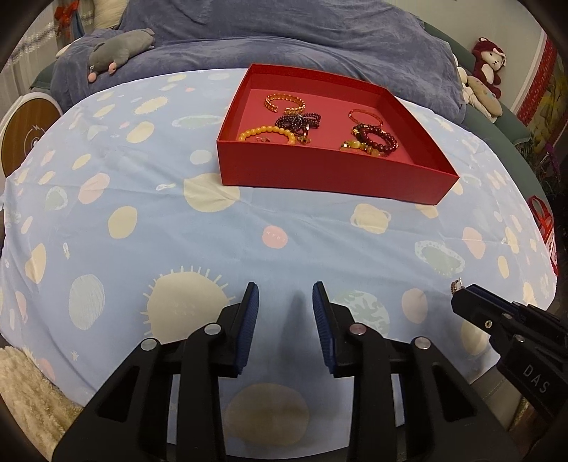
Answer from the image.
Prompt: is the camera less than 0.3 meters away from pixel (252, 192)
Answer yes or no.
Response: Yes.

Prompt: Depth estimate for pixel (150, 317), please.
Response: About 12.1 centimeters.

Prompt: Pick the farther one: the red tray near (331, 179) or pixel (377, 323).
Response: The red tray near (331, 179).

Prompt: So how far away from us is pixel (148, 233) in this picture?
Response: About 15.4 centimeters.

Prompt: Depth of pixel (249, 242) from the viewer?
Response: About 16.2 centimeters.

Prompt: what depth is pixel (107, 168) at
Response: About 18.5 centimeters.

